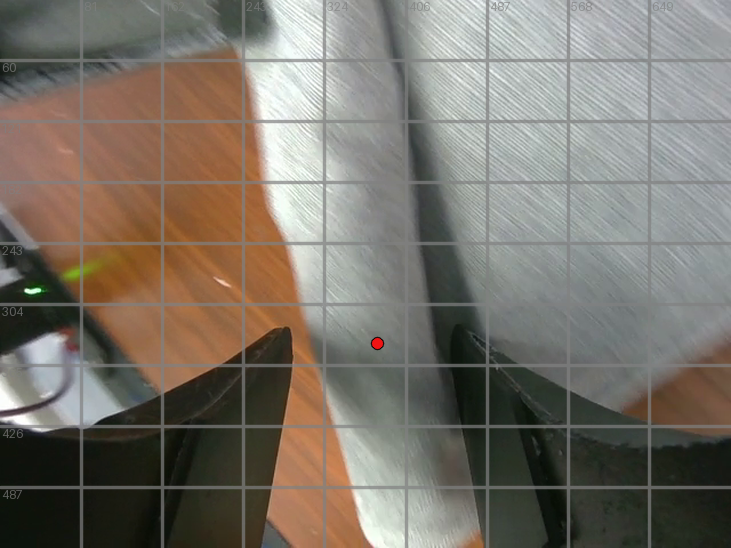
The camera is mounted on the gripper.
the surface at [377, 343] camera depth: 126mm
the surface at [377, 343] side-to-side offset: 2mm right
